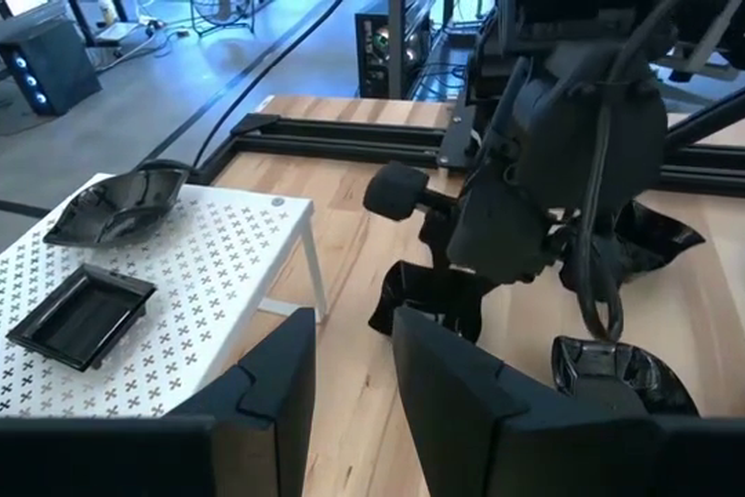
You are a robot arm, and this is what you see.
Query: I'd like to know the width of the black mini shaped plate at (72, 329). I need it in inches. Leave out the unit.
Result: 2.4
